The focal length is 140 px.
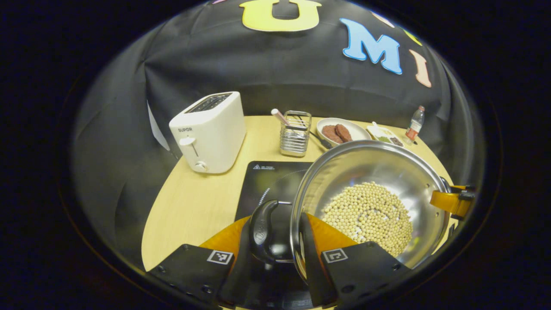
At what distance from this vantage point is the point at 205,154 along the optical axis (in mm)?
268

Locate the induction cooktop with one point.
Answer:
(269, 180)

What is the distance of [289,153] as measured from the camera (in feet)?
1.121

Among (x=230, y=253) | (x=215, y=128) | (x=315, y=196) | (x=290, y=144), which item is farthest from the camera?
(x=290, y=144)

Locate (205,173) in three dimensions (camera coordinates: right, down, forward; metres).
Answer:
(-0.182, 0.051, 0.319)

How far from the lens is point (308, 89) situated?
44.1cm

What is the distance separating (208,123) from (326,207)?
26.4 cm

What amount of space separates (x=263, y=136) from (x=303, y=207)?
1.025 ft

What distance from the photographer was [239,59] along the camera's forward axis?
366 millimetres

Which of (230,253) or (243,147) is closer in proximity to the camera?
(230,253)

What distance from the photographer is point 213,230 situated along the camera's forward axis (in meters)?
0.206

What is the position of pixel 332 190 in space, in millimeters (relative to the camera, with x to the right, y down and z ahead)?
(95, 65, 210)

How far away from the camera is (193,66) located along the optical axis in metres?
0.359

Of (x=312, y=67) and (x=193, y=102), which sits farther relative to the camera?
(x=193, y=102)

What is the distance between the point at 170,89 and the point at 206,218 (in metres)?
0.613

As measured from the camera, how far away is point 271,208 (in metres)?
0.139

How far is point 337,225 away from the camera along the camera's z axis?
172 mm

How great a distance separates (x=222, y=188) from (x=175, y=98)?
1.743ft
